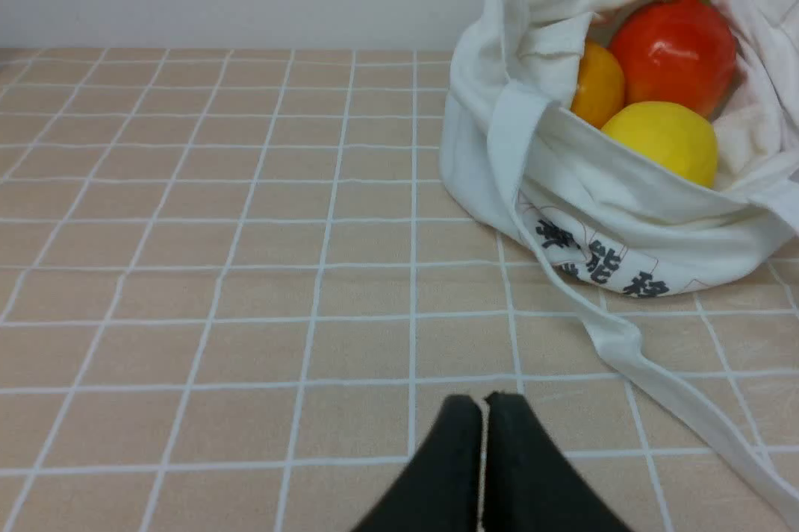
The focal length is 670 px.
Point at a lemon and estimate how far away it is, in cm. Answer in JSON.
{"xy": [659, 129], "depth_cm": 33.2}
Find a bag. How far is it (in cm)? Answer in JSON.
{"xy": [650, 236], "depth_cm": 30.1}
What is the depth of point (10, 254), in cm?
33.8
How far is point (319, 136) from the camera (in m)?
0.434
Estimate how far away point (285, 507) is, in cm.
24.4
